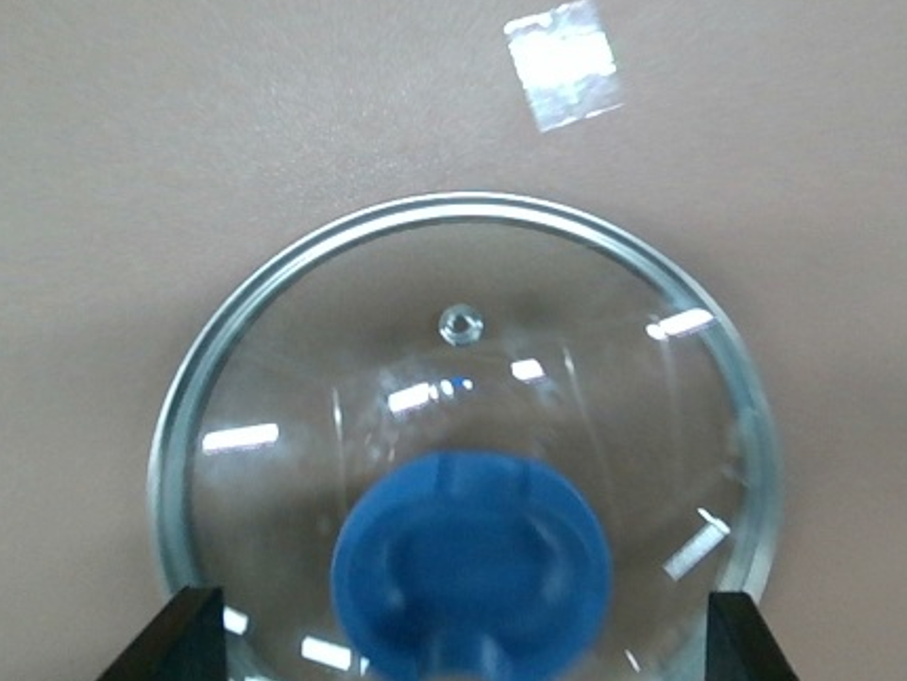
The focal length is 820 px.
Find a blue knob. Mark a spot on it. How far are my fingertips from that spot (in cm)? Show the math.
Where the fingertips would meet: pixel (469, 607), depth ≈ 16.4 cm
Blue knob: pixel (473, 574), depth ≈ 18.9 cm
Forward = object depth - fingertip depth = 18.9 - 16.4 = 2.5 cm
Right of the fingertips ≈ -0.1 cm
Down from the fingertips ≈ 0.2 cm
Distance = √(forward² + right² + down²) = √(2.5² + (-0.1)² + 0.2²) = 2.5 cm
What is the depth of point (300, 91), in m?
0.213
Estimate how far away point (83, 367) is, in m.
0.217
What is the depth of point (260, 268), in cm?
21.7
